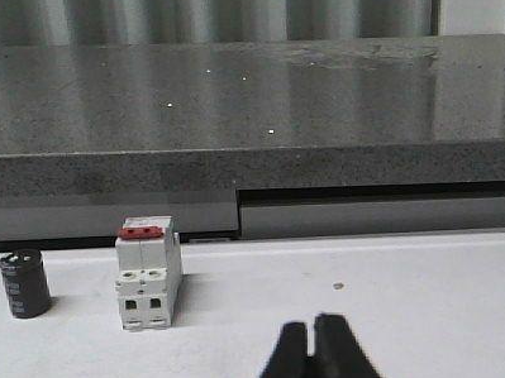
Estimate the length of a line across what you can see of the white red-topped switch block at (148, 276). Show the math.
True span ~ 8.3 cm
Endpoints: (148, 216), (148, 328)
Apparent span = 328 - 216 = 112 px
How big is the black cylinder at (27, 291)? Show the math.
True span ~ 5.2 cm
Endpoints: (17, 250), (34, 316)
Apparent span = sqrt((34 - 17)**2 + (316 - 250)**2) = 68 px
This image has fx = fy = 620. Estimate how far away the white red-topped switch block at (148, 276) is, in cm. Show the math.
Depth = focal length * true span / apparent span = 620 * 8.3 / 112 = 45.9 cm
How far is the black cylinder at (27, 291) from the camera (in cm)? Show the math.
Depth = focal length * true span / apparent span = 620 * 5.2 / 68 = 47.4 cm
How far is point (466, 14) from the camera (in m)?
1.088
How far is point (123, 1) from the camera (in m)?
1.052
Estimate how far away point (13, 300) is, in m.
0.471
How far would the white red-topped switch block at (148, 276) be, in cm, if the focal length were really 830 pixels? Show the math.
Depth = focal length * true span / apparent span = 830 * 8.3 / 112 = 61.5 cm
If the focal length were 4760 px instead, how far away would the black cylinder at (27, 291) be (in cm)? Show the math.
Depth = focal length * true span / apparent span = 4760 * 5.2 / 68 = 364.0 cm
